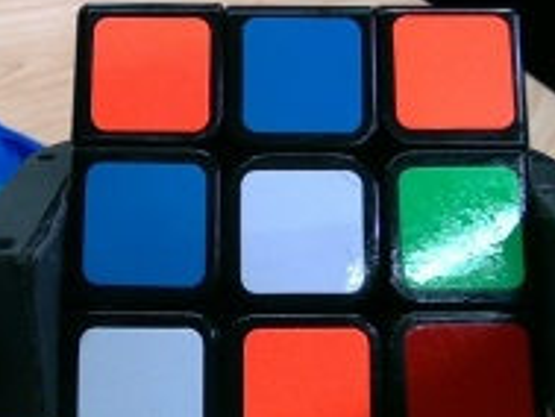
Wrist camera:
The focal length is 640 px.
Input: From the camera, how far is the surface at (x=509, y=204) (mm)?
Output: Around 90 mm
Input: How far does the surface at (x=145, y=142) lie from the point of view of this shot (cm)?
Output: Around 8.7 cm
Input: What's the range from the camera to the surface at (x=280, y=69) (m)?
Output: Around 0.090 m
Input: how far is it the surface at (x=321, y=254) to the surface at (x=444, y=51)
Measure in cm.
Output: Around 3.4 cm
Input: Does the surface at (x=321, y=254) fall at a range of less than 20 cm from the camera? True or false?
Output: True
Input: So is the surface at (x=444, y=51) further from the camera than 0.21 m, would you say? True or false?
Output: False
